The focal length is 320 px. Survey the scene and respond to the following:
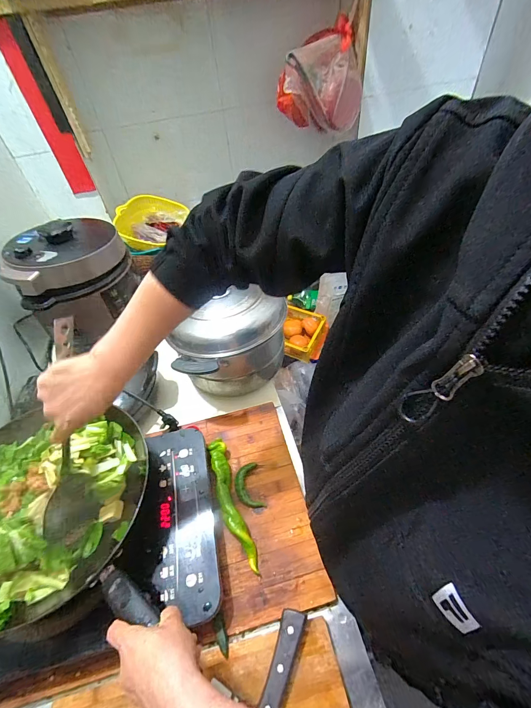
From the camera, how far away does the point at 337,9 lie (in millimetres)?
1062

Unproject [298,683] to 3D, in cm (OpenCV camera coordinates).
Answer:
(4.3, 42.6, 41.4)

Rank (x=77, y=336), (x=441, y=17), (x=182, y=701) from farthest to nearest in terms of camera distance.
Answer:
(x=441, y=17) → (x=77, y=336) → (x=182, y=701)

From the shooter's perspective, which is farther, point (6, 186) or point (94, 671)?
point (6, 186)

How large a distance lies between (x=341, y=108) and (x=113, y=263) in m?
0.911

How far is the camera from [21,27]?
821mm

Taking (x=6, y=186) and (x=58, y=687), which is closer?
(x=58, y=687)

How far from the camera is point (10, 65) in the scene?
2.946 feet

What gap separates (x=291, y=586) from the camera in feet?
1.606

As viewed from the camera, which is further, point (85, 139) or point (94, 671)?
point (85, 139)

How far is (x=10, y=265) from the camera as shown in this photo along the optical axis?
686 mm

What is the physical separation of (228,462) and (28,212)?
45.26 inches

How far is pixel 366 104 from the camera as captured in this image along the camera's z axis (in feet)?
3.583

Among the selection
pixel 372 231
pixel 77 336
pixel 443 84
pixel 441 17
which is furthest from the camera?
pixel 443 84

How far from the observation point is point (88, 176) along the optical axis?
3.898 feet

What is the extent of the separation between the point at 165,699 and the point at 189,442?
1.220ft

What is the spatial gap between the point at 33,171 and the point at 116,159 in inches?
13.14

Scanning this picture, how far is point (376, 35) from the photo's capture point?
38.06 inches

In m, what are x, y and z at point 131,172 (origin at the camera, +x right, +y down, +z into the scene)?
(-0.577, -0.780, 1.362)

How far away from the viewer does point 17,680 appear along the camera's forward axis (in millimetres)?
427

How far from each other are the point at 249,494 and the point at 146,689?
31.5 centimetres

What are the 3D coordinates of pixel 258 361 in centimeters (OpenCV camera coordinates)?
(-1.6, 1.7, 70.8)

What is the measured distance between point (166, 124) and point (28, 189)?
0.566m
